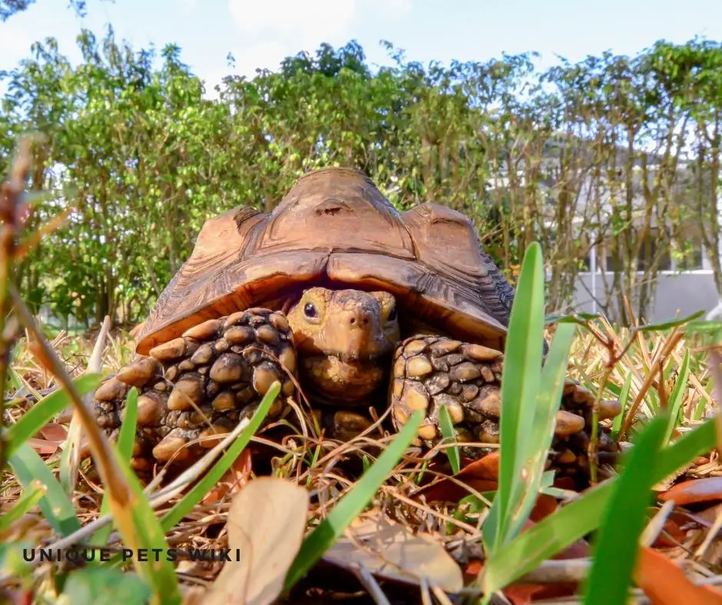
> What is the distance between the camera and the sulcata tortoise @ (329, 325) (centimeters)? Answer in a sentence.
As far as I can tell, the sulcata tortoise @ (329, 325) is 49 cm from the camera.
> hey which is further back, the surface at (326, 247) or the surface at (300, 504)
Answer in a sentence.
Comparing the surface at (326, 247) with the surface at (300, 504), the object at greater depth is the surface at (326, 247).
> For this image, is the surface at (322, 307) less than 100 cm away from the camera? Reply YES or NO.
YES
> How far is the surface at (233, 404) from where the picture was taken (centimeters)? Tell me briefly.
The depth of the surface at (233, 404) is 44 cm.
